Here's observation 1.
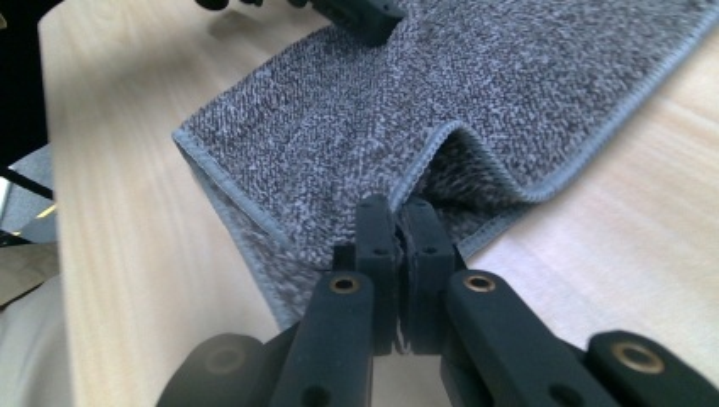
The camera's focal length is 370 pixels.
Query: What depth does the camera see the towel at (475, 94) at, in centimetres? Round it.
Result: 15 cm.
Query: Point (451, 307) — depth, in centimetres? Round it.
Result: 7 cm.
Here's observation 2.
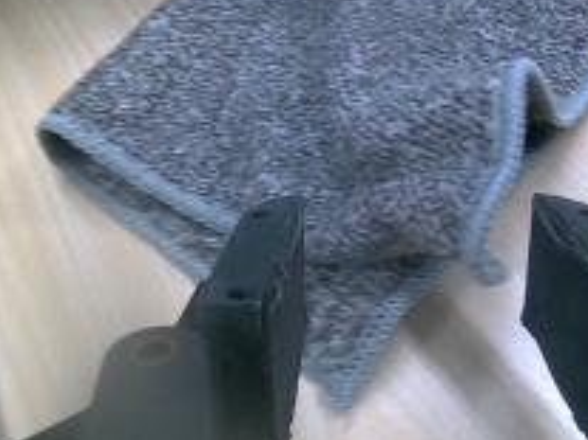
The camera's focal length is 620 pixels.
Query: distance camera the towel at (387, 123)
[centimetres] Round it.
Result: 14 cm.
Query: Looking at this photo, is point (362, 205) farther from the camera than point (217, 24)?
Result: Nope.
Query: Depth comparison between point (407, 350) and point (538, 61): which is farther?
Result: Point (538, 61).
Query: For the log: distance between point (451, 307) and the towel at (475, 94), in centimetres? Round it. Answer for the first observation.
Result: 10 cm.
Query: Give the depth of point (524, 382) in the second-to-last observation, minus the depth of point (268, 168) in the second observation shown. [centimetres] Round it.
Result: -12 cm.
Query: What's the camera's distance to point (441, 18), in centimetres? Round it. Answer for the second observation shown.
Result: 18 cm.
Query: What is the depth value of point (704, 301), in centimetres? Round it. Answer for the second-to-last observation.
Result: 10 cm.
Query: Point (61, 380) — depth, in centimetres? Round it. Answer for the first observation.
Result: 19 cm.
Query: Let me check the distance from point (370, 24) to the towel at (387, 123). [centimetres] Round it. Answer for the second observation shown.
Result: 5 cm.
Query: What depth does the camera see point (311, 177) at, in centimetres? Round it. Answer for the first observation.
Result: 15 cm.
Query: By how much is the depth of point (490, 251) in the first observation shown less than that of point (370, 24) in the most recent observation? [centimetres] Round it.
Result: 8 cm.
